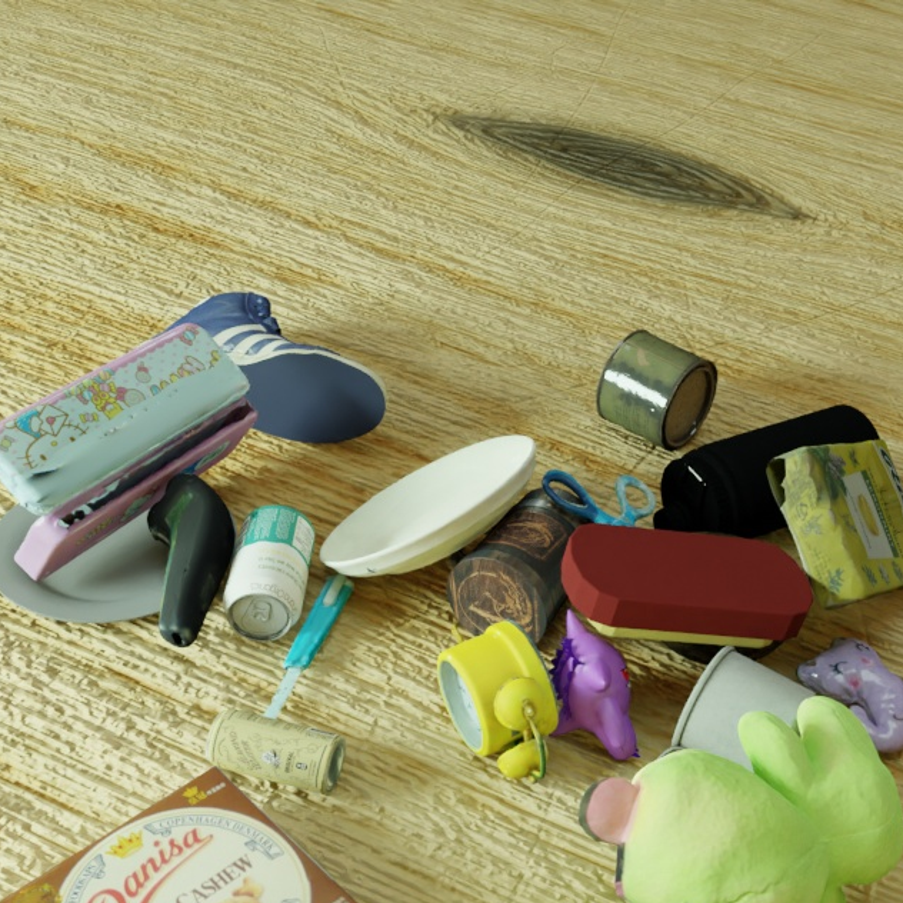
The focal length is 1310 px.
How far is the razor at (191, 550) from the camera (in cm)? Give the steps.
Edge pixels: (173, 477), (192, 643)
Actual size across the view ≈ 12.0 cm
Size in pixels = √((192 - 173)² + (643 - 477)²) = 167 px
Depth = focal length × actual size / size in pixels = 1310 × 12.0 / 167 = 94.1 cm
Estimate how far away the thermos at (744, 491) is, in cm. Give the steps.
Edge pixels: (661, 502), (879, 436)
Actual size across the view ≈ 19.0 cm
Size in pixels = √((879 - 661)² + (502 - 436)²) = 228 px
Depth = focal length × actual size / size in pixels = 1310 × 19.0 / 228 = 109.2 cm
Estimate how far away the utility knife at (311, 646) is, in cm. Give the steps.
Edge pixels: (345, 576), (265, 716)
Actual size across the view ≈ 11.4 cm
Size in pixels = √((345 - 265)² + (716 - 576)²) = 161 px
Depth = focal length × actual size / size in pixels = 1310 × 11.4 / 161 = 92.8 cm
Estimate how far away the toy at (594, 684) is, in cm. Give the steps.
Edge pixels: (568, 609), (635, 757)
Actual size across the view ≈ 10.9 cm
Size in pixels = √((635 - 568)² + (757 - 609)²) = 162 px
Depth = focal length × actual size / size in pixels = 1310 × 10.9 / 162 = 88.1 cm
